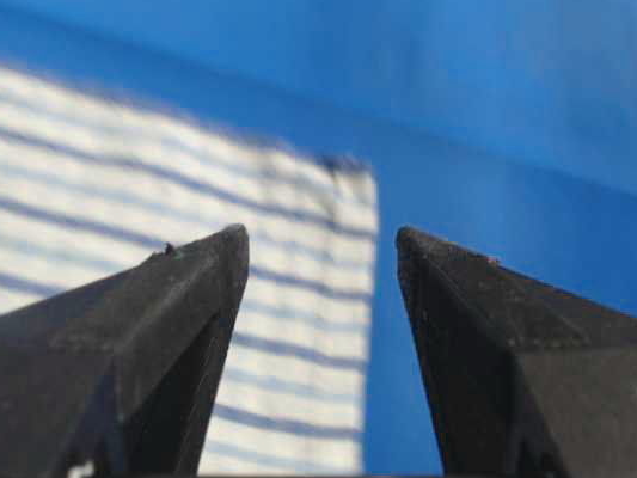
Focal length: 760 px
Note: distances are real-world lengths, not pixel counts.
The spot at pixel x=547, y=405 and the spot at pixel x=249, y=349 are 210 millimetres apart.
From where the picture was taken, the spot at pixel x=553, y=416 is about 72 millimetres away.
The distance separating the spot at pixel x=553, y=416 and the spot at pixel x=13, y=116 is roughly 256 millimetres.
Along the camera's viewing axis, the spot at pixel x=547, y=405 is 74 millimetres out.
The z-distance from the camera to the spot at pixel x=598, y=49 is 417 millimetres.
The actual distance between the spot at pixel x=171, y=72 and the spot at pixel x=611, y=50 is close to 251 millimetres.
